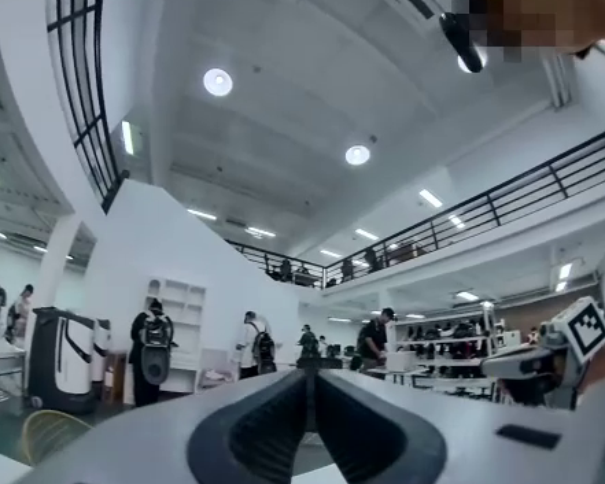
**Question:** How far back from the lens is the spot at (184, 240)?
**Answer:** roughly 141.4 in

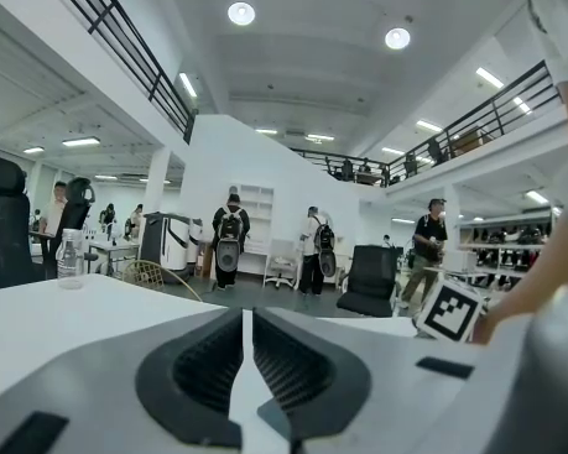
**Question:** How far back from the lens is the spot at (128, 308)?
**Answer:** roughly 14.1 in

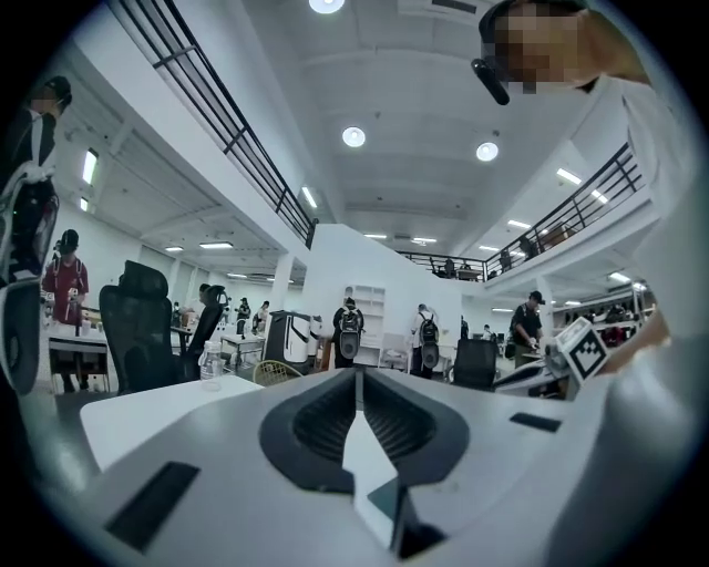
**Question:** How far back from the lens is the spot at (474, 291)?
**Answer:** roughly 212.6 in

